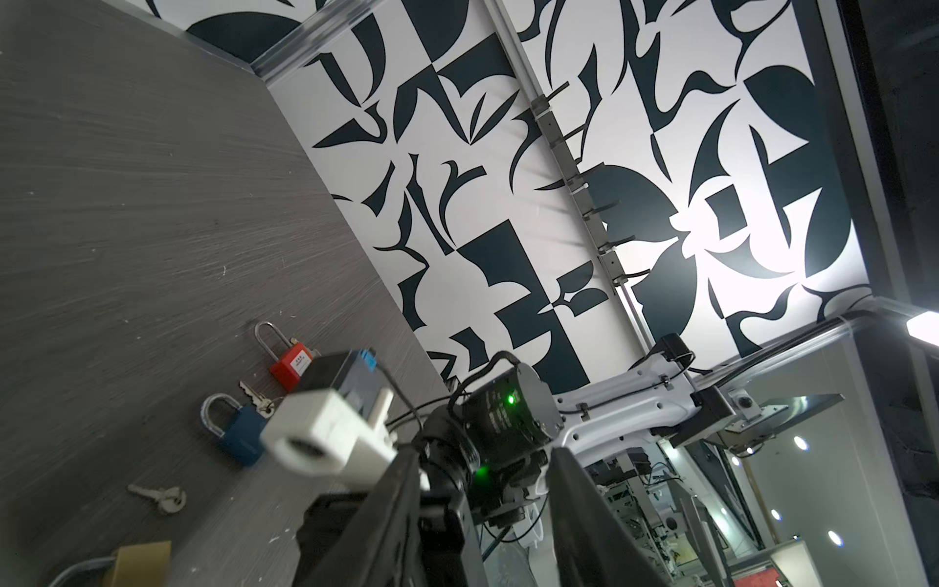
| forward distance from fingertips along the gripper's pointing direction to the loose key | 8.0 cm |
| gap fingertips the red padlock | 33.0 cm |
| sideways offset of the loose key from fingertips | Left 21.7 cm |
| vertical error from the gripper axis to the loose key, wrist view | Down 13.8 cm |
